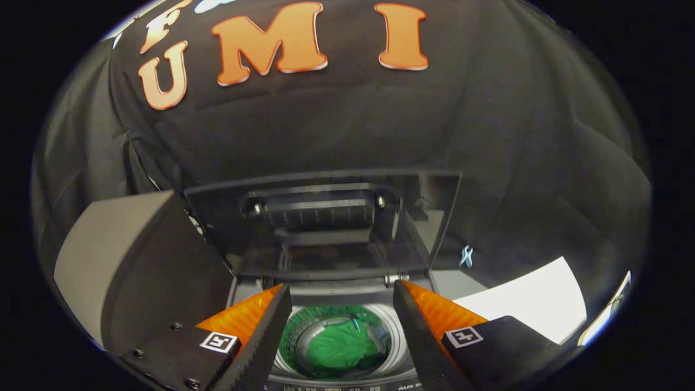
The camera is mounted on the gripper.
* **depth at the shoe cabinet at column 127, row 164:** no shoe cabinet in this image
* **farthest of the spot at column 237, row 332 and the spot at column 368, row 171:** the spot at column 368, row 171
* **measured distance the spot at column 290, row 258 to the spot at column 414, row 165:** 61.7 cm
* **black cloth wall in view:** true
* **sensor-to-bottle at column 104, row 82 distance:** bottle not found
